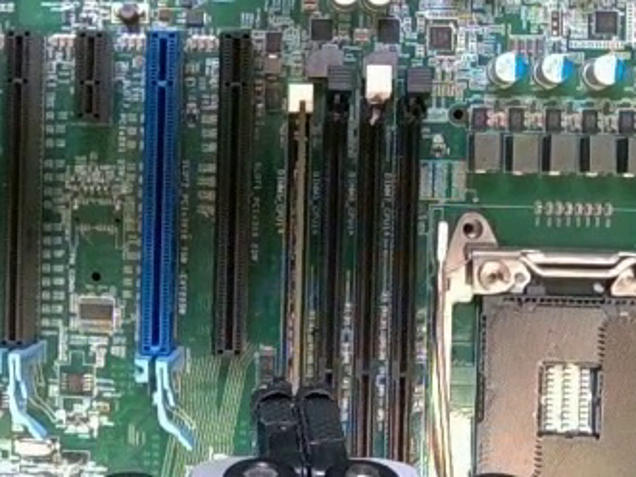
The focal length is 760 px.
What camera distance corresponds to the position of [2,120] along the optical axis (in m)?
0.206

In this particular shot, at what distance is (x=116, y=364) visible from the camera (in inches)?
8.55

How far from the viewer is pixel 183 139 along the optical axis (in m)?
0.214

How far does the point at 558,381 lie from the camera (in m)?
0.222

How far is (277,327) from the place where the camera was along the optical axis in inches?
8.57

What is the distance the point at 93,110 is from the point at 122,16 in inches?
1.15

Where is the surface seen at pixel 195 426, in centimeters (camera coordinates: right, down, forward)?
(-3.6, 5.4, 21.9)

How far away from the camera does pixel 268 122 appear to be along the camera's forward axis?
0.215m

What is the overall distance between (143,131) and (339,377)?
90 mm

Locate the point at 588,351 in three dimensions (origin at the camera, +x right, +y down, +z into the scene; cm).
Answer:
(7.4, 3.1, 22.1)

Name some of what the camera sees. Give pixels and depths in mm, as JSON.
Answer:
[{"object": "ram", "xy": [298, 229], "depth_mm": 194}, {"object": "CPU socket", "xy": [565, 391], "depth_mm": 222}]

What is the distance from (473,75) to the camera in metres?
0.217

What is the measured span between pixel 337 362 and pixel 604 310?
75 mm

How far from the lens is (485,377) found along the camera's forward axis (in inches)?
8.66

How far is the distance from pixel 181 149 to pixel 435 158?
7.2 cm
